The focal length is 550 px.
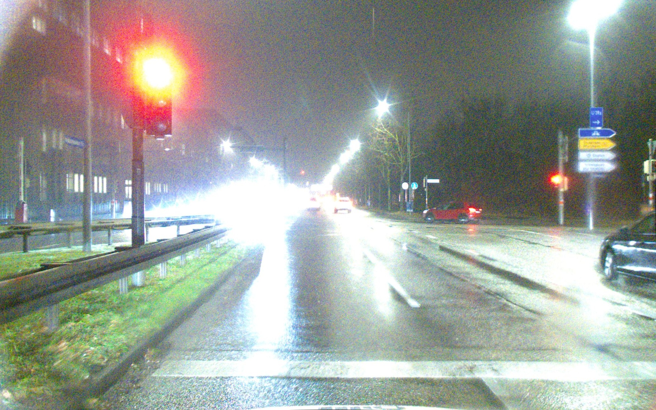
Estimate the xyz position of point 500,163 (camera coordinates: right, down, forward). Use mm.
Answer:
(19180, -4152, 63478)

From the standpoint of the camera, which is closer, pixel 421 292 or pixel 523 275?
pixel 421 292

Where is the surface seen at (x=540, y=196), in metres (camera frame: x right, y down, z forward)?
(18.93, -0.42, 50.48)

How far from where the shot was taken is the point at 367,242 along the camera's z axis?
19585 millimetres

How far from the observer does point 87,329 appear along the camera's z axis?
549 cm

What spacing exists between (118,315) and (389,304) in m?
3.97

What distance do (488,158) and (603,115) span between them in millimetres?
38731

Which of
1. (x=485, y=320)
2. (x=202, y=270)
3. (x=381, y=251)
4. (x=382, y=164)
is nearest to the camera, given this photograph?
(x=485, y=320)

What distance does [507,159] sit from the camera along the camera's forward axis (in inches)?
2461

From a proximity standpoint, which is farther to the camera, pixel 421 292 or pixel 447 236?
pixel 447 236

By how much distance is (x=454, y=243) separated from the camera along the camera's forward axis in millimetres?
19076

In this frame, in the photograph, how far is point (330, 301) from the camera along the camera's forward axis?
28.3ft

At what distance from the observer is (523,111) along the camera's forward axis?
5474cm

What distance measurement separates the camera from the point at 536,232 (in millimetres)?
24384

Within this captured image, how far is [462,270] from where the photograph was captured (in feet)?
40.3

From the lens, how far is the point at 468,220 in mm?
37288

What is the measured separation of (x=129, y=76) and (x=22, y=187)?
109 feet

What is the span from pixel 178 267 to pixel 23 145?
32.1m

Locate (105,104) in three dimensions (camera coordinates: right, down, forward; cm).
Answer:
(-2577, -1044, 6228)

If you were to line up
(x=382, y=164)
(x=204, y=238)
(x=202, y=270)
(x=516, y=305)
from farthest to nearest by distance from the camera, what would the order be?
(x=382, y=164), (x=204, y=238), (x=202, y=270), (x=516, y=305)

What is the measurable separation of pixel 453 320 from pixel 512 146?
5079cm

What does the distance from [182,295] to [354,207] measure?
53.9 m

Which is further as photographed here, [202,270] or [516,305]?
[202,270]
